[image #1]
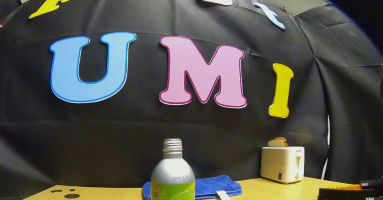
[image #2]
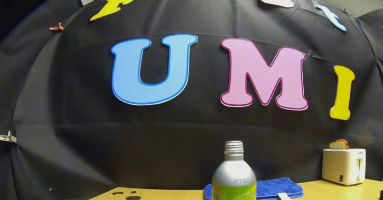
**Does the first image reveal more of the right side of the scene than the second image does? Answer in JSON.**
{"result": "yes"}

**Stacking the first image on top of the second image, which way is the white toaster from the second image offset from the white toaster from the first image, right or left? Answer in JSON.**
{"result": "right"}

